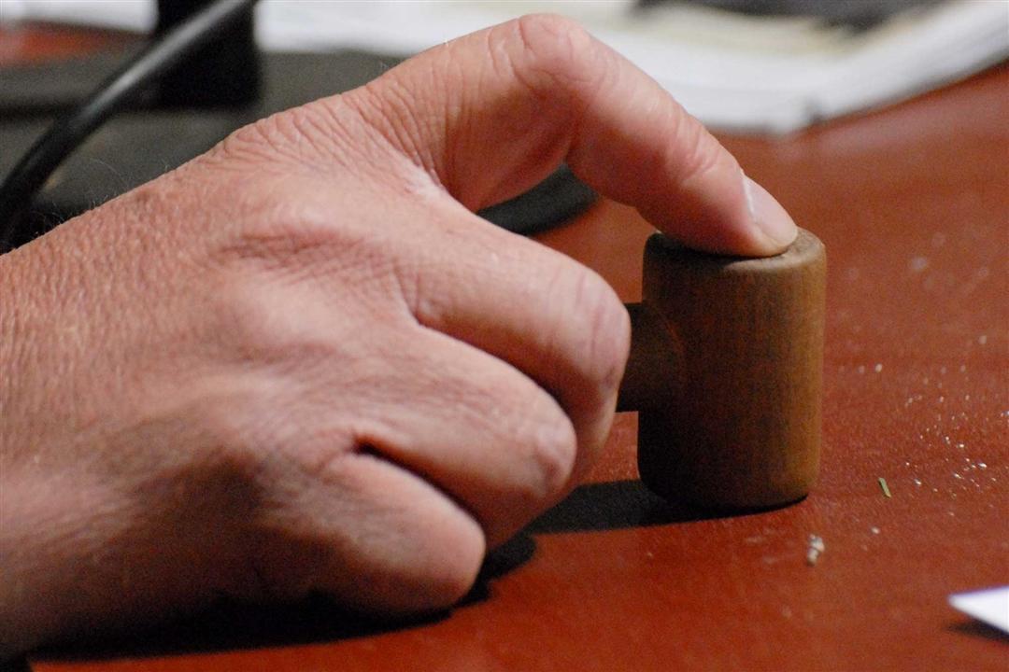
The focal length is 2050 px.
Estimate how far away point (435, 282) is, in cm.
34.5
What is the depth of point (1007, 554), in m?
0.360
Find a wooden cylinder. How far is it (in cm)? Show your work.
Location: (728, 374)
Opposite edges: (723, 509), (731, 257)
Size in pixels = √((731 - 723)² + (509 - 257)²) = 252 px
Physical size ≈ 4.6 cm
Distance = focal length · physical size / size in pixels = 2050 · 4.6 / 252 = 37.4 cm
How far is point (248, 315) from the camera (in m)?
0.341
